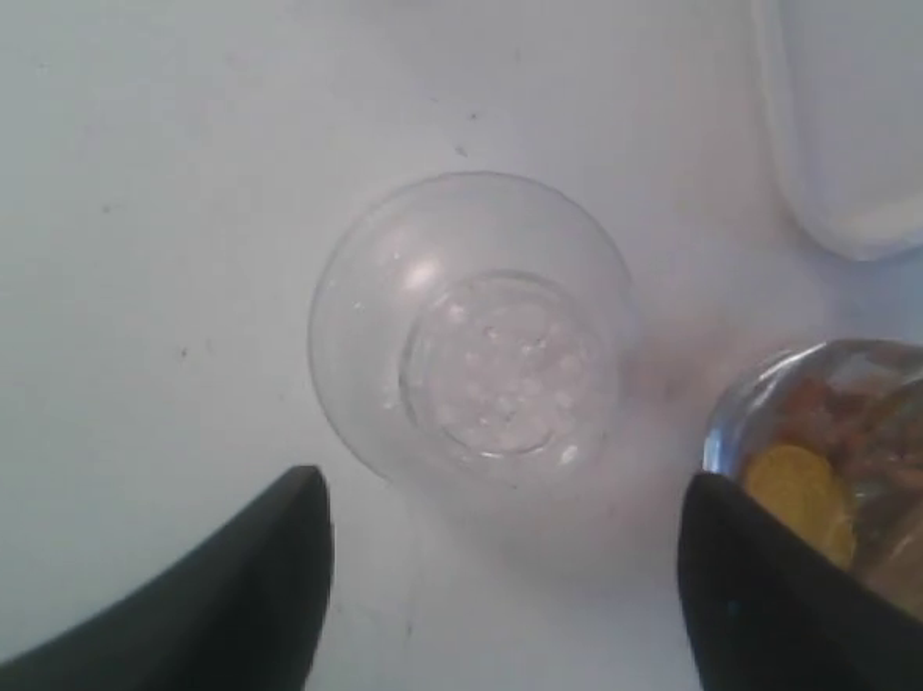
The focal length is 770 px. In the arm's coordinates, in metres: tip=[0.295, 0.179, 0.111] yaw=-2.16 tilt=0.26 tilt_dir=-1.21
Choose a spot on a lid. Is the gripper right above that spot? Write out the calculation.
Lid: pixel (477, 336)
Going straight down, the gripper lands at: (443, 407)
Gap right in the image ≈ 0.010 m
Gap up in the image ≈ 0.020 m
Image right, in the arm's axes = (cos(yaw), sin(yaw)) = (cos(-2.16), sin(-2.16)) = (-0.556, -0.831)
Image up, in the arm's axes = (-sin(yaw), cos(yaw)) = (0.831, -0.556)
Move = gap right × image right + gap up × image up = 0.010 × (-0.556, -0.831) + 0.020 × (0.831, -0.556) = (0.011, -0.019) m
Goal = tip + move = (0.295, 0.179) + (0.011, -0.019) = (0.306, 0.160) m
Length of the move = √(0.011² + (-0.019)²) = 0.022 m
Lined up (within 0.02 m)? 0.022 ≥ 0.02, so no
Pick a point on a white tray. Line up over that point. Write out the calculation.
White tray: pixel (901, 125)
Going straight down, the gripper lands at: (443, 407)
Gap right in the image ≈ 0.132 m
Gap up in the image ≈ 0.083 m
Image right, in the arm's axes = (cos(yaw), sin(yaw)) = (cos(-2.16), sin(-2.16)) = (-0.556, -0.831)
Image up, in the arm's axes = (-sin(yaw), cos(yaw)) = (0.831, -0.556)
Move = gap right × image right + gap up × image up = 0.132 × (-0.556, -0.831) + 0.083 × (0.831, -0.556) = (-0.004, -0.156) m
Goal = tip + move = (0.295, 0.179) + (-0.004, -0.156) = (0.291, 0.023) m
Length of the move = √((-0.004)² + (-0.156)²) = 0.156 m
Lined up to begin with (within 0.02 m)? 0.156 ≥ 0.02, so no
